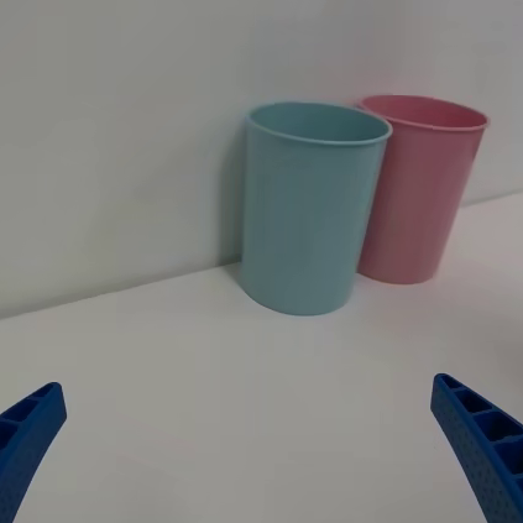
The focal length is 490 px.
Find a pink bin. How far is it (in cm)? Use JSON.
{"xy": [428, 158], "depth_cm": 57.7}
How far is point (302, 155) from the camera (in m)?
0.48
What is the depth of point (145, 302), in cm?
60.2
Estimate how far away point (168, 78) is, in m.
0.53
